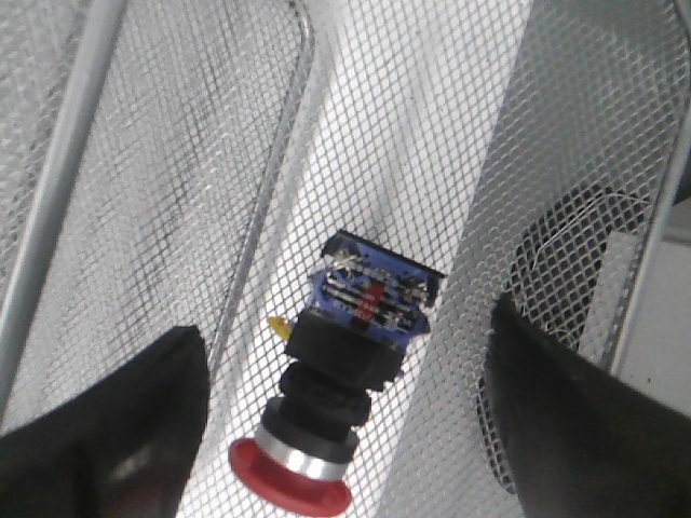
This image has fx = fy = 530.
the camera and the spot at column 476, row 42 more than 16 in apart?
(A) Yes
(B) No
B
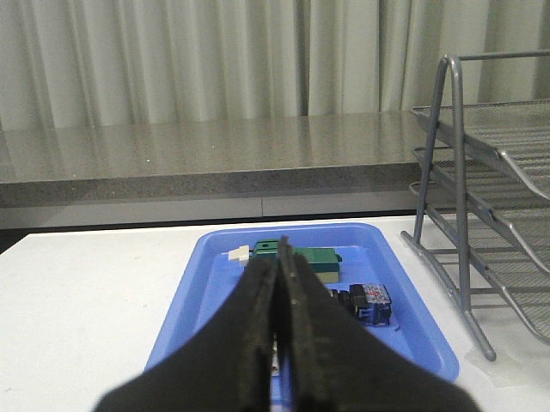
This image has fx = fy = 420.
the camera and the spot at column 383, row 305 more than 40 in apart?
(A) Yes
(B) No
B
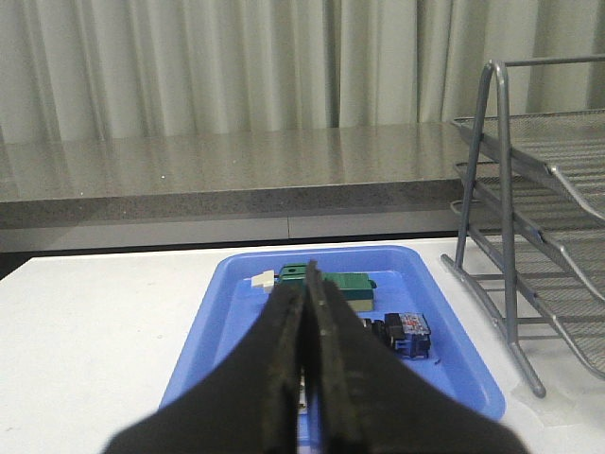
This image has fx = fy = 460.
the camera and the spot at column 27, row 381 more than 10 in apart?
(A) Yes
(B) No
A
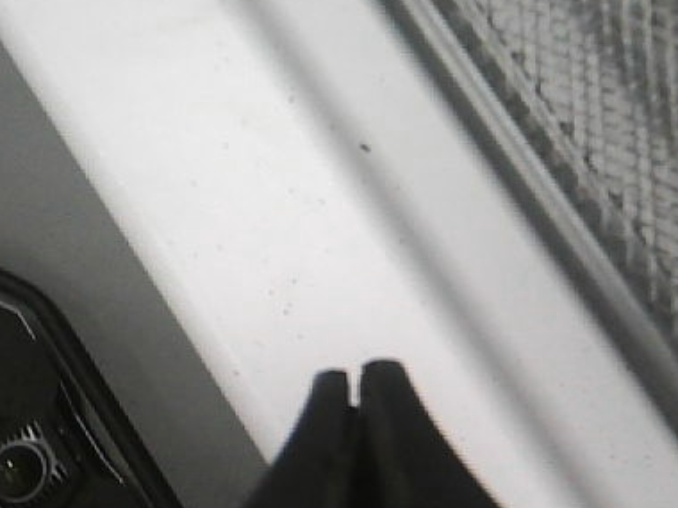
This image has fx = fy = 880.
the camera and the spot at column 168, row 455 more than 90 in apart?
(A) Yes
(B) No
B
